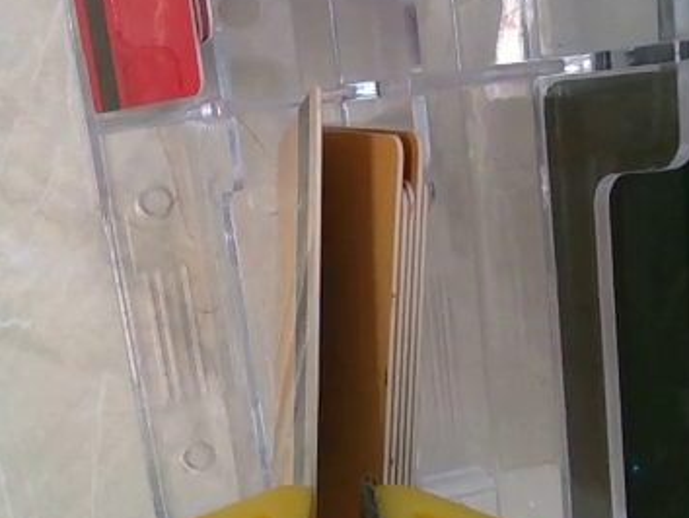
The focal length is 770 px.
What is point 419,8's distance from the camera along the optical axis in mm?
171

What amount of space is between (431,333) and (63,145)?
0.313ft

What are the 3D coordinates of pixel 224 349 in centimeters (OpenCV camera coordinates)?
(-2.8, 2.1, 17.9)

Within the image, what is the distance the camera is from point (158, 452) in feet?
0.595

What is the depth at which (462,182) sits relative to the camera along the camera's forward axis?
0.594 ft

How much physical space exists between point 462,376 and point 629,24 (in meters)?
0.092

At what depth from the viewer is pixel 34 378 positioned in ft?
0.570

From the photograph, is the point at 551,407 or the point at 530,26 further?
the point at 551,407

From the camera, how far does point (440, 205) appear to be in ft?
0.594

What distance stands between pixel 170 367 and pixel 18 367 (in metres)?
0.034

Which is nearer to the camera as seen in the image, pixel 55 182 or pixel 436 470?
pixel 55 182

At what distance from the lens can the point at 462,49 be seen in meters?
0.175

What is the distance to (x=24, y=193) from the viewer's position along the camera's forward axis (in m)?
0.166

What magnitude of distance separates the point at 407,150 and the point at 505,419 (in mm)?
113

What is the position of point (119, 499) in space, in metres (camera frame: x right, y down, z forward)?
(-0.054, 0.057, 0.182)

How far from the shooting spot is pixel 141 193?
0.557ft
